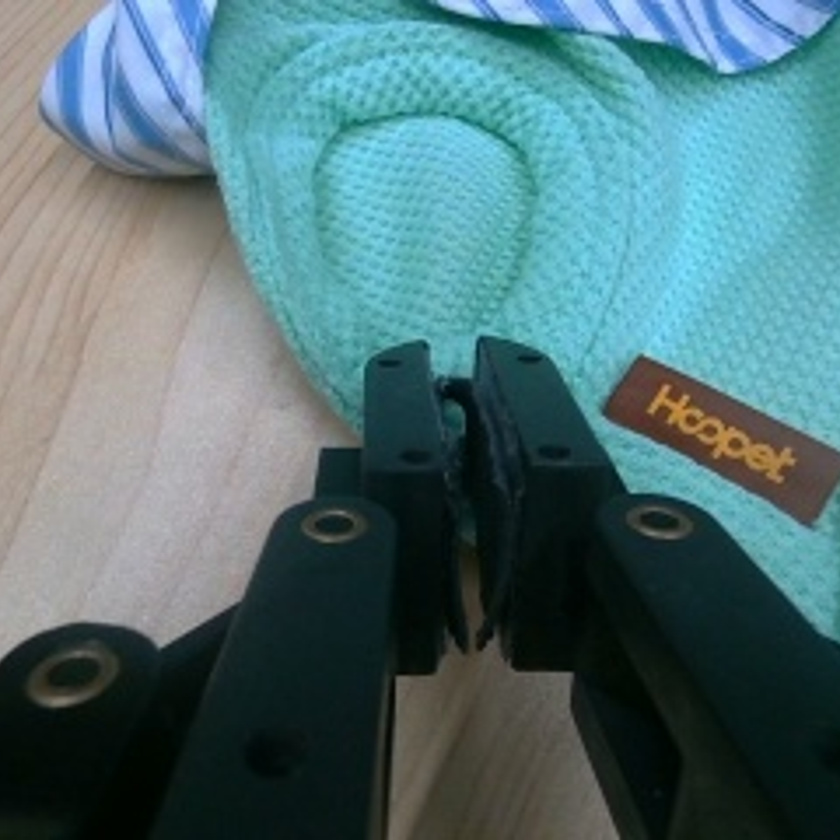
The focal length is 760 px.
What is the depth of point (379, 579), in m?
0.060
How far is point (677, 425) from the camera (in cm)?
9.9
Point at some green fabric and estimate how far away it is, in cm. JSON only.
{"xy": [526, 183], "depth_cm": 11.9}
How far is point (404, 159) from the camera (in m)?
0.122
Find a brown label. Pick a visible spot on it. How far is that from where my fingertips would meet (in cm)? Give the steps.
Where the fingertips would meet: at (467, 433), depth ≈ 11.2 cm
Brown label: at (778, 463), depth ≈ 9.5 cm
Ahead = object depth − fingertip depth = 9.5 − 11.2 = -1.7 cm
Right of the fingertips ≈ 3.8 cm
Down from the fingertips ≈ 0.3 cm
Total distance = √(ahead² + right² + down²) = √((-1.7)² + 3.8² + 0.3²) = 4.2 cm
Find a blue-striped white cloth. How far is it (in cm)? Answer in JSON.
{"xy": [124, 85], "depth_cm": 12.4}
